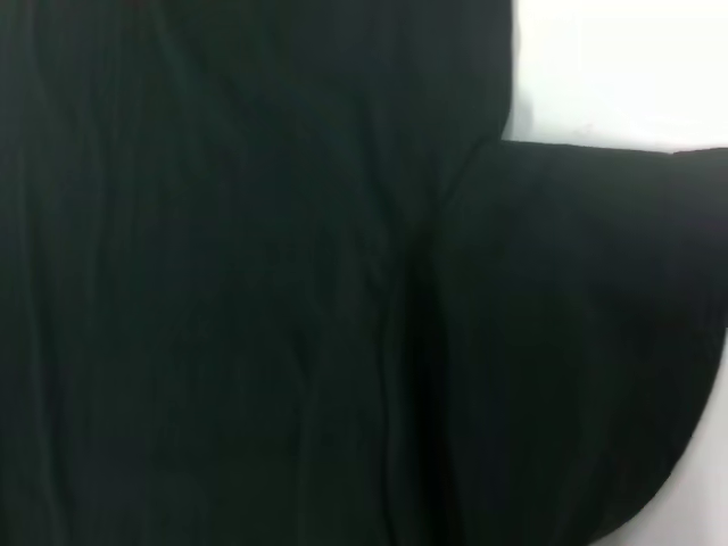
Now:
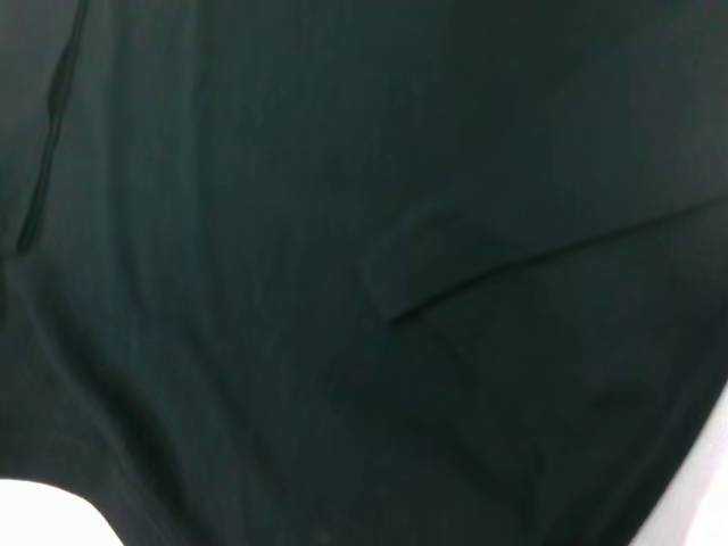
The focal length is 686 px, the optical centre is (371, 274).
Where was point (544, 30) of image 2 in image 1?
[296, 294]
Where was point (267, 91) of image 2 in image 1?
[105, 391]
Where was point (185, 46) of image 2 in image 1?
[35, 365]
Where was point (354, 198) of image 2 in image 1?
[187, 474]
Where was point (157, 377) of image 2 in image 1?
out of view
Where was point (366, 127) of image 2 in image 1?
[186, 406]
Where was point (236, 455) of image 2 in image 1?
out of view
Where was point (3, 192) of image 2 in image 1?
out of view
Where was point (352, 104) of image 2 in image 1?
[171, 387]
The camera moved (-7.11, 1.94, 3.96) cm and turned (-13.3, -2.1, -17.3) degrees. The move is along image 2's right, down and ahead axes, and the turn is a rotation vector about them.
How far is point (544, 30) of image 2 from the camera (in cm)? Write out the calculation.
In image 1: (296, 294)
Lens distortion: small
Corrected for the turn = (296, 294) rotated by (13.3, 2.1, 17.3) degrees = (341, 115)
Parallax in x = 341 - 544 = -203 px
Pixels from centre = 341 - 371 = -30 px
Depth = (focal length × move right - pixels from centre × move ahead) / parallax = (686 × (-7.11) - (-30) × 3.96) / (-203) = (-4877.46 - (-118.8)) / (-203) = -4758.66 / (-203) = 23.4 cm
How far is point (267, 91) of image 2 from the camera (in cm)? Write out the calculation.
In image 1: (105, 391)
Lens distortion: small
Corrected for the turn = (105, 391) rotated by (13.3, 2.1, 17.3) degrees = (134, 153)
Parallax in x = 134 - 267 = -133 px
Pixels from centre = 134 - 371 = -237 px
Depth = (focal length × move right - pixels from centre × move ahead) / parallax = (686 × (-7.11) - (-237) × 3.96) / (-133) = (-4877.46 - (-938.52)) / (-133) = -3938.94 / (-133) = 29.6 cm
